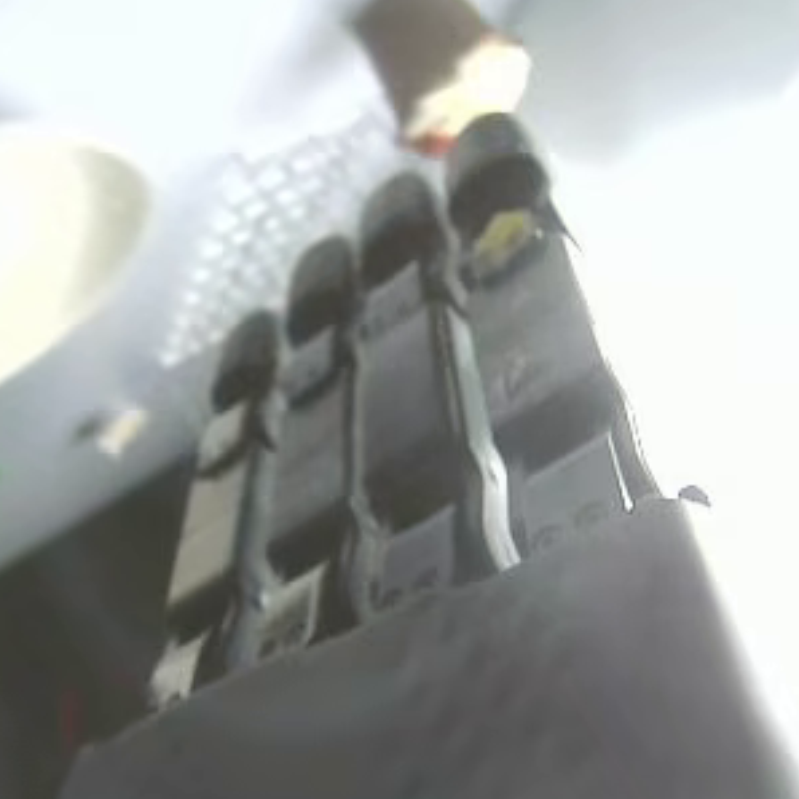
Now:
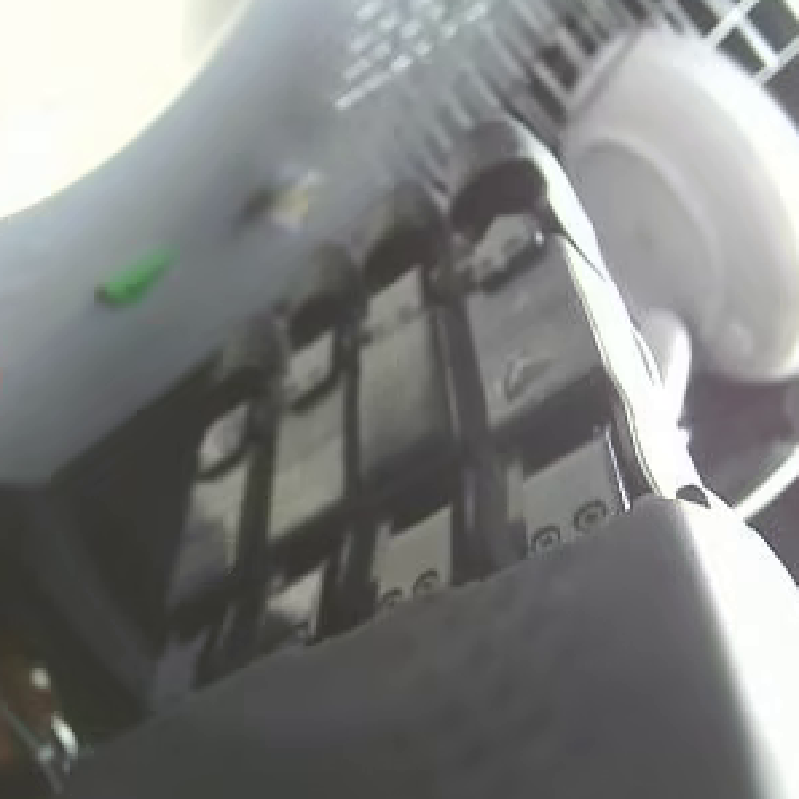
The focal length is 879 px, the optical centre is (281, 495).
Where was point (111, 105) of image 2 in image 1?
out of view
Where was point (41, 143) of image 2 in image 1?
out of view
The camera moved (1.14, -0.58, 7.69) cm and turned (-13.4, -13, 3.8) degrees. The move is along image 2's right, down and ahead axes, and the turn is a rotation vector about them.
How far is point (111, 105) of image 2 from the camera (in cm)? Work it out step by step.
In image 1: out of view, so can't triangulate
Depth by eye ≈ 35.6 cm
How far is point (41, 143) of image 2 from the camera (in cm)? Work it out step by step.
In image 1: out of view, so can't triangulate
Depth by eye ≈ 34.9 cm
